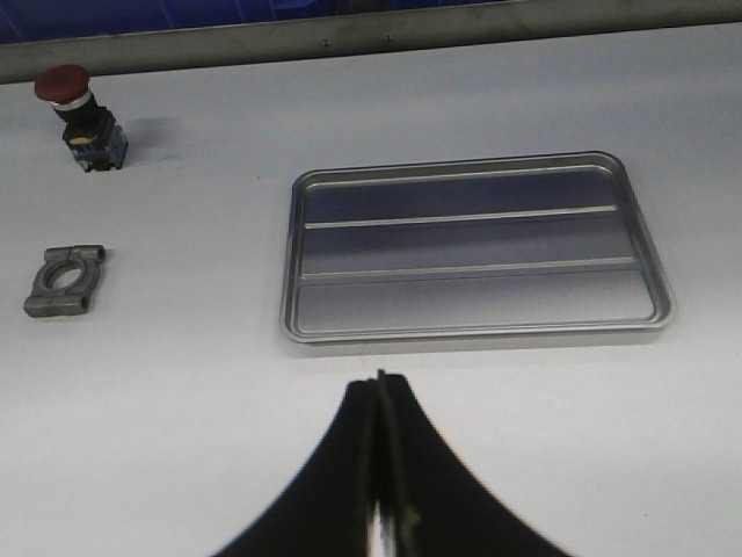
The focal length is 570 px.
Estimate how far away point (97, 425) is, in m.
0.320
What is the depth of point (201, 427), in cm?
31.5
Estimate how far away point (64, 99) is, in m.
0.392
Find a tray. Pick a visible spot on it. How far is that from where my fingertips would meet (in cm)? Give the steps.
Where the fingertips would meet: pixel (378, 420), depth ≈ 11.7 cm
Tray: pixel (526, 244), depth ≈ 37.2 cm
Ahead = object depth − fingertip depth = 37.2 − 11.7 = 25.5 cm
Right of the fingertips ≈ 9.9 cm
Down from the fingertips ≈ -4.6 cm
Distance = √(ahead² + right² + down²) = √(25.5² + 9.9² + (-4.6)²) = 27.7 cm
